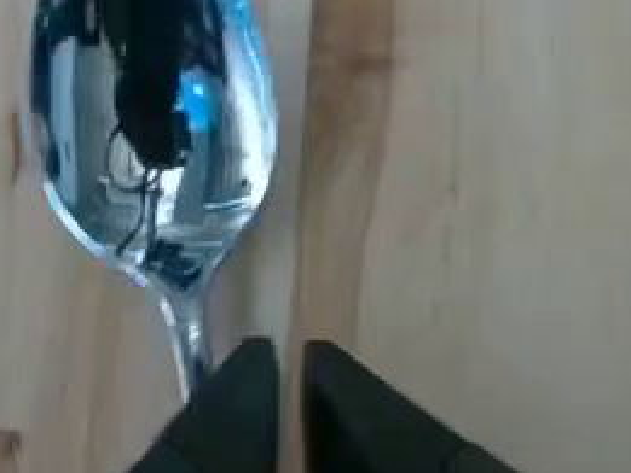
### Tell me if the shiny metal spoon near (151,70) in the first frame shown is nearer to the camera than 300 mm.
Yes

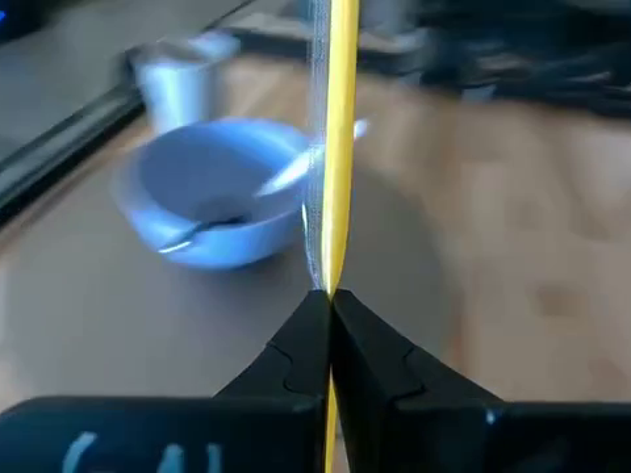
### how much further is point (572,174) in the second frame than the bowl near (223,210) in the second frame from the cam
Point (572,174) in the second frame is more remote from the camera than the bowl near (223,210) in the second frame by 132 mm.

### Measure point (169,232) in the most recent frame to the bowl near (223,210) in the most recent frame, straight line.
Measured point to point, point (169,232) in the most recent frame and the bowl near (223,210) in the most recent frame are 119 mm apart.

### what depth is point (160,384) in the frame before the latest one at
From the lens, point (160,384) in the frame before the latest one is about 144 mm away.

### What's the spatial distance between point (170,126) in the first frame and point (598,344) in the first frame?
A string stretched from point (170,126) in the first frame to point (598,344) in the first frame would measure 94 mm.

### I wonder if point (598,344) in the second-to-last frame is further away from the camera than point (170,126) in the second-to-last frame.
Yes

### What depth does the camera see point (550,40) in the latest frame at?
The distance from the camera to point (550,40) in the latest frame is 644 mm.

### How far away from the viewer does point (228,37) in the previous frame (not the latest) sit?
Relative to the camera, point (228,37) in the previous frame (not the latest) sits at a depth of 120 mm.

